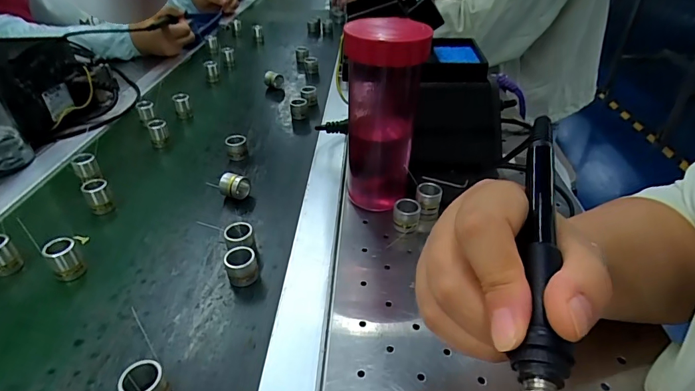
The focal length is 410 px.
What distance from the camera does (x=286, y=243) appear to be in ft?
1.233

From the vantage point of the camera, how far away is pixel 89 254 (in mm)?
370

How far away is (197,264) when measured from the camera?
0.357 m

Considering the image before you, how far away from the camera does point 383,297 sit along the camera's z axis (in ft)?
1.051

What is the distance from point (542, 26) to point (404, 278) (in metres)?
0.636

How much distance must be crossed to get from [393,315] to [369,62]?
19.1 cm

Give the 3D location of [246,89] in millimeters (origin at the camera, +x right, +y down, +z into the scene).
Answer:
(-185, -192, 745)

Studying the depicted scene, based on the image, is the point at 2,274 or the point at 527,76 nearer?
the point at 2,274

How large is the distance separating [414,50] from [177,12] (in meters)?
0.774

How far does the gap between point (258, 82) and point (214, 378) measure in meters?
0.600

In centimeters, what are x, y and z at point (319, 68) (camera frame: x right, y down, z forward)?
(-5.8, -25.6, 83.1)

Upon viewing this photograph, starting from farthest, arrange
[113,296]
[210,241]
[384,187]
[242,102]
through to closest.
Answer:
[242,102] → [384,187] → [210,241] → [113,296]

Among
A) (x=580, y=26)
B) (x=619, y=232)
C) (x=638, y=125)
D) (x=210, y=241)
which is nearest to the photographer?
(x=619, y=232)

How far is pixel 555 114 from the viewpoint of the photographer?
0.908m

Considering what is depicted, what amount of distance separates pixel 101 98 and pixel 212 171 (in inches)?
12.43

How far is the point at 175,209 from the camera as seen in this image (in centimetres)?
42.6

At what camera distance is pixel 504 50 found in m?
0.759

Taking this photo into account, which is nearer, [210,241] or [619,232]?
[619,232]

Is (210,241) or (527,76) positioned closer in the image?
(210,241)

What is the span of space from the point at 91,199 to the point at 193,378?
0.780ft

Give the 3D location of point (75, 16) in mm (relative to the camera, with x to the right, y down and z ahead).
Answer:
(-674, -441, 1016)

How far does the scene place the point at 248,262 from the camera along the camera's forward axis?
0.324m

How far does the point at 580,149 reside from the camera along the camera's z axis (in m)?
2.376
